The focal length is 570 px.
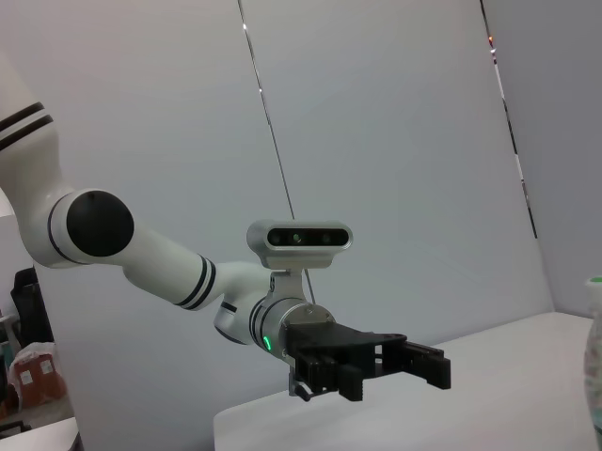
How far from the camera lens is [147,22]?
0.88 metres

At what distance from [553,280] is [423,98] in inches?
14.87

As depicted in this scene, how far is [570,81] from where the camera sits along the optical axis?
80.7 centimetres

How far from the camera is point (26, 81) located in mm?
844

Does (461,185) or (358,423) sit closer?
(358,423)

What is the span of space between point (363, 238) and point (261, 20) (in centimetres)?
38.6

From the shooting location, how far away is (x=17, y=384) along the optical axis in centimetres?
306.0

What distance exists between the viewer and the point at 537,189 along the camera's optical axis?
0.95 m

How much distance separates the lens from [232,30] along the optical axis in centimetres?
89.9

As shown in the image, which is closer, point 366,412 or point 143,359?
point 366,412

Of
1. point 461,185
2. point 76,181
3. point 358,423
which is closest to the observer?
point 358,423

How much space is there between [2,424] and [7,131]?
2.99 metres

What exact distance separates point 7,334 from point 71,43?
2822 millimetres

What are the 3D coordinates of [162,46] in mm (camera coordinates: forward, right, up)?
(879, -222, 277)

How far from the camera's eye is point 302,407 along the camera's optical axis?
2.665 ft

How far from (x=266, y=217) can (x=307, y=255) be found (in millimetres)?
336

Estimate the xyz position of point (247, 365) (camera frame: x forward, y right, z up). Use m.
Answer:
(0.903, -0.094, -0.220)

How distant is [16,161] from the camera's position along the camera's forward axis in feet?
1.54

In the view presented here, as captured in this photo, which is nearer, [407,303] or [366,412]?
[366,412]

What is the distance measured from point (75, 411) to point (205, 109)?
497 mm

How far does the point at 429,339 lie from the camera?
3.126 feet

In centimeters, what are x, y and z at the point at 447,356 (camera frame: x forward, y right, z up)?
(87.9, 21.5, -19.9)

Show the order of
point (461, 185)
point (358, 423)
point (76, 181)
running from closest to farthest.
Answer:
point (358, 423) → point (76, 181) → point (461, 185)
